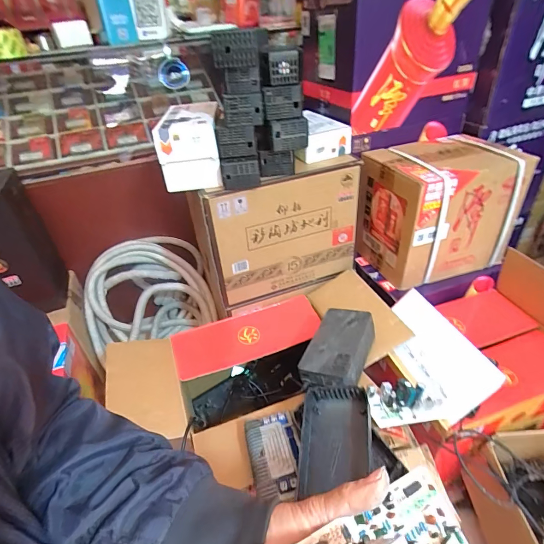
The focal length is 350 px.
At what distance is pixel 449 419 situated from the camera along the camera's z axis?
0.643 metres

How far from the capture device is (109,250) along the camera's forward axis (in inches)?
43.40

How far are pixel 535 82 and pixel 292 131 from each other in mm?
676

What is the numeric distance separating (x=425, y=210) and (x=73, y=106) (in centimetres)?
101.7

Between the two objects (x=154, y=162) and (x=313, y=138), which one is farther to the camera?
(x=154, y=162)

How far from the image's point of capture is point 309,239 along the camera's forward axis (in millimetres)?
893

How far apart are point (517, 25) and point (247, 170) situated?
2.244 feet

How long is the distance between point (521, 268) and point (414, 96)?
49.1 cm

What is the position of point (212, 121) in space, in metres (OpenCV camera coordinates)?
(-0.119, -0.301, 0.705)

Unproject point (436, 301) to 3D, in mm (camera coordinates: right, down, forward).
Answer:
(419, 74, 897)

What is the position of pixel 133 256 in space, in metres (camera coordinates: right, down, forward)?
(-0.448, -0.051, 1.136)

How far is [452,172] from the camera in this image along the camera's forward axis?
0.736 metres

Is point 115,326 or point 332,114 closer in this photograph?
point 332,114

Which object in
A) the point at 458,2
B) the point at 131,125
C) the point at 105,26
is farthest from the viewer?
the point at 131,125

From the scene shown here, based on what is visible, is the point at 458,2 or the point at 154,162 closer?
the point at 458,2

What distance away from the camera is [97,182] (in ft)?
3.732

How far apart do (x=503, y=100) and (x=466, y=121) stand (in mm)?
92

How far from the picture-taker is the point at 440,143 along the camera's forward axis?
925 millimetres

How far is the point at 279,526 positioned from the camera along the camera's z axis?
10.05 inches

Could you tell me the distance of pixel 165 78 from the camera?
0.892 m

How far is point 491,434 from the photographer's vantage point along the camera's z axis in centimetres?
69.9

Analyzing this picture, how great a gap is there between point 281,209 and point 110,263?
59.5 centimetres

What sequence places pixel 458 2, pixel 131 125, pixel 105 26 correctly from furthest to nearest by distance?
1. pixel 131 125
2. pixel 105 26
3. pixel 458 2
